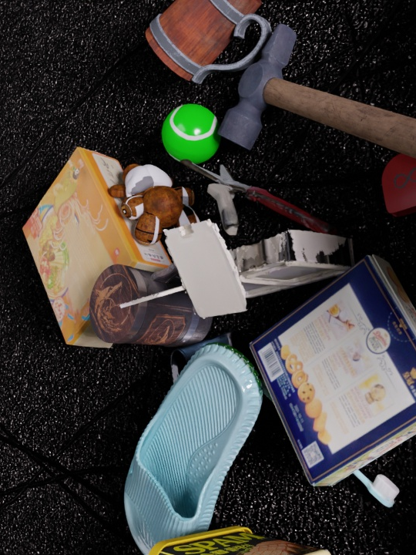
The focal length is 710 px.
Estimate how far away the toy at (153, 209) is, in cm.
80.0
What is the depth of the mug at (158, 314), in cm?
74.2
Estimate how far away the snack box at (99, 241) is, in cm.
85.2
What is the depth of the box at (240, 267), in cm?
62.4
